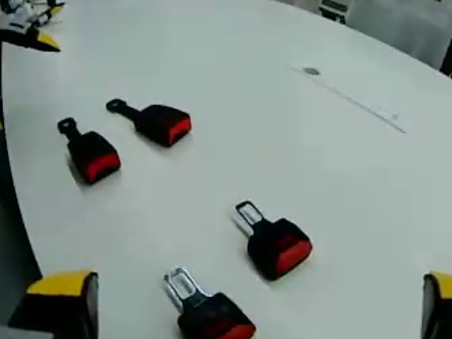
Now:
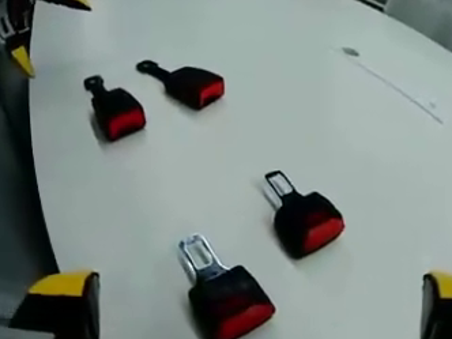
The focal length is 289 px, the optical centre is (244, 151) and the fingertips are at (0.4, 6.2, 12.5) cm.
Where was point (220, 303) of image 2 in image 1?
[206, 327]
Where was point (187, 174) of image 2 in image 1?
[163, 211]
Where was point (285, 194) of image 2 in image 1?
[255, 222]
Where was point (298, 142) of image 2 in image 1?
[266, 166]
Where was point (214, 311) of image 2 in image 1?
[202, 333]
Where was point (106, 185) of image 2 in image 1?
[89, 226]
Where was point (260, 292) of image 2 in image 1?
[241, 314]
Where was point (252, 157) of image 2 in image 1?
[222, 187]
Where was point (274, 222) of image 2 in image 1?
[247, 249]
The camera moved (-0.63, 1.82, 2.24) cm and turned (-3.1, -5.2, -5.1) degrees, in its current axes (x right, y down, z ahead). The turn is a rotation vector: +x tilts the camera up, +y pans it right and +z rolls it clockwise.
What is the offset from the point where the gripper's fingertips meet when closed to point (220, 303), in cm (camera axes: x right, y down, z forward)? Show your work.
Same point in image 1: (206, 327)
Lens distortion: too large to triangulate
Estimated depth ≈ 17.7 cm
Right of the camera ≈ -1.6 cm
Down from the camera ≈ 10.4 cm
From the fingertips = (right, down, depth) − fingertips = (-1.6, 10.4, 17.7) − (0.4, 6.2, 12.5) = (-2.0, 4.2, 5.2) cm
Would the fingertips close on that exact spot? no
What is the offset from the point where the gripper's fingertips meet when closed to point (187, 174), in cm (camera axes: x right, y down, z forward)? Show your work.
Same point in image 1: (163, 211)
Lens distortion: too large to triangulate
Estimated depth ≈ 28.3 cm
Right of the camera = (x − centre x) × depth / focal length = (187 − 244) × 28.3 / 289 = -5.6 cm
Down from the camera = (y − centre y) × depth / focal length = (174 − 151) × 28.3 / 289 = 2.3 cm
From the fingertips = (right, down, depth) − fingertips = (-5.6, 2.3, 28.3) − (0.4, 6.2, 12.5) = (-6.0, -3.9, 15.8) cm
Would the fingertips close on that exact spot? no
